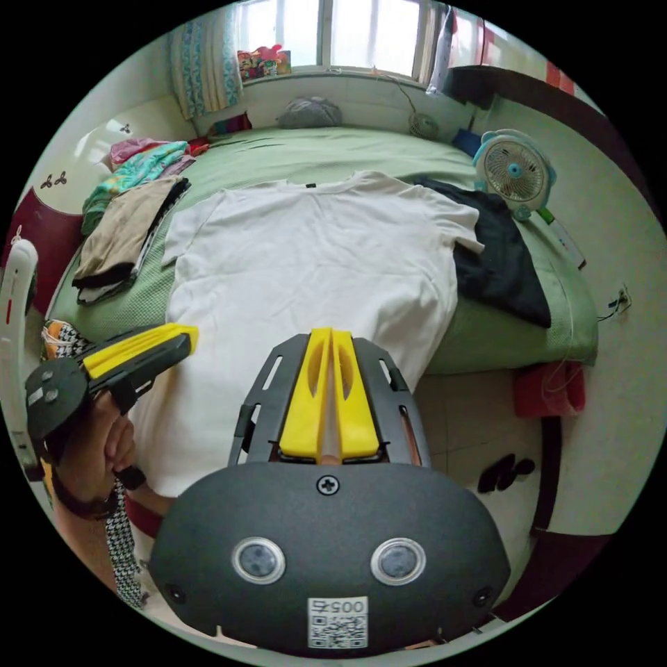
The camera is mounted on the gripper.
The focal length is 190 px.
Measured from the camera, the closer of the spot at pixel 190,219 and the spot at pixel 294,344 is the spot at pixel 294,344.
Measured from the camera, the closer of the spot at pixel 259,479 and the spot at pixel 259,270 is the spot at pixel 259,479.
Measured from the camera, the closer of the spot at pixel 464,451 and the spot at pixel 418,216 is the spot at pixel 418,216.
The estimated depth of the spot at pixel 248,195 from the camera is 0.35 meters.
